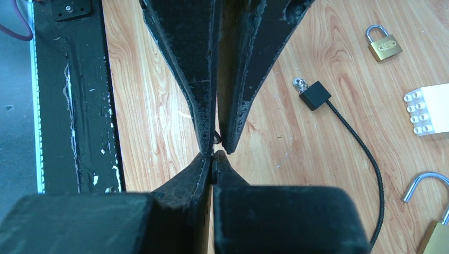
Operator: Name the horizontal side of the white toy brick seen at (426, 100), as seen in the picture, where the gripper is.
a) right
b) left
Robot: b)
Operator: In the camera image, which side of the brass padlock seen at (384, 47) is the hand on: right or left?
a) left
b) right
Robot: a)
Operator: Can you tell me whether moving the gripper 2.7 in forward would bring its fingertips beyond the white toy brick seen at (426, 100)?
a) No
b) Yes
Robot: a)
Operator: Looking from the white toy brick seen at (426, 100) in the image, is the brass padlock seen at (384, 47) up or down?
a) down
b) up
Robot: b)
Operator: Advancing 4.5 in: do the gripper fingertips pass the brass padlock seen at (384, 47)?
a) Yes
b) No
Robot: b)
